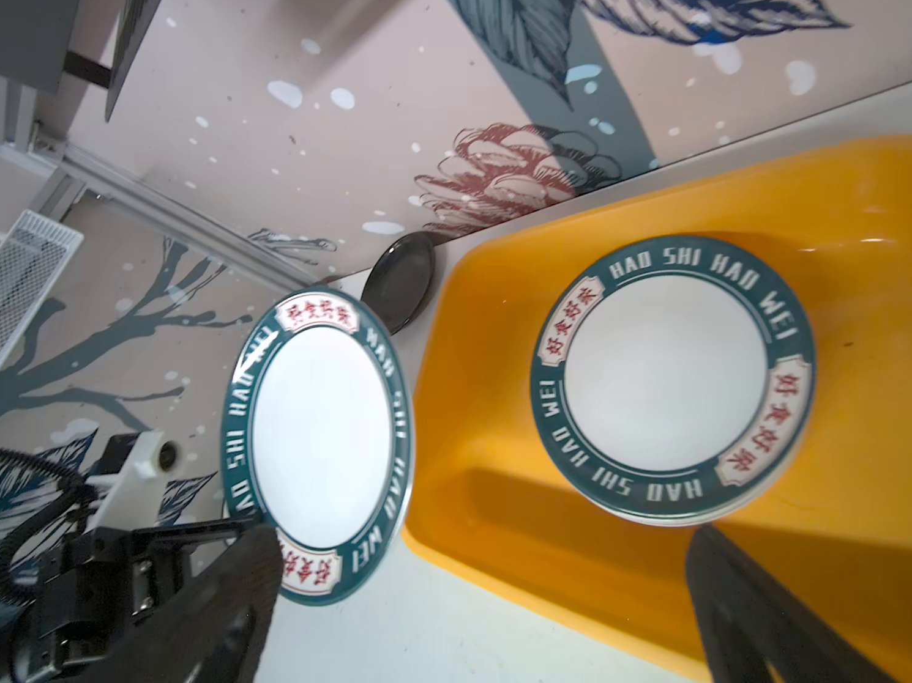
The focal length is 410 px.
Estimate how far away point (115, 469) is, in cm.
29.3
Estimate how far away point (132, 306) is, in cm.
59.4
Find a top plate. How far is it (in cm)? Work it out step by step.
Location: (676, 363)
Opposite edges: (629, 519), (715, 239)
Size in the image = sqrt((715 - 629)**2 + (519 - 239)**2) = 293 px
Physical size ~ 18.1 cm
Distance = focal length * physical size / size in the image = 410 * 18.1 / 293 = 25.3 cm
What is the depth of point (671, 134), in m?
0.37
